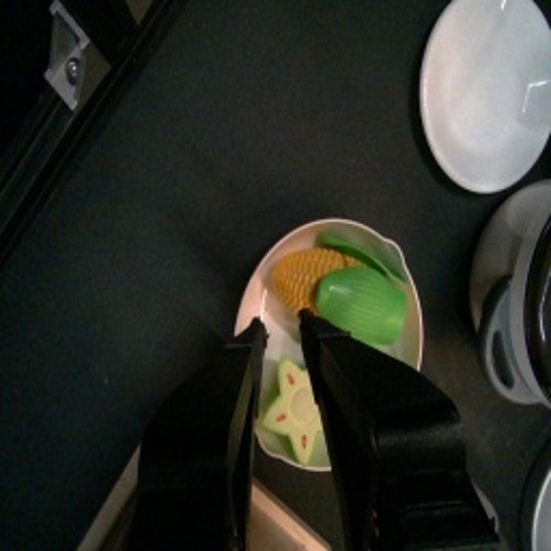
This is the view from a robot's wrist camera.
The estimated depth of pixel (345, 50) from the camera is 8 in.
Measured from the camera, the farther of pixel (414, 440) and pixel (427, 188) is pixel (427, 188).
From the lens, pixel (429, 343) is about 9 in away.
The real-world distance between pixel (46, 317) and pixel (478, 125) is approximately 11 in.
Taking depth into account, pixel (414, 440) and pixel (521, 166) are 9 in apart.
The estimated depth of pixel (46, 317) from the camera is 8 in.
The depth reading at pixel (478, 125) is 9 in.
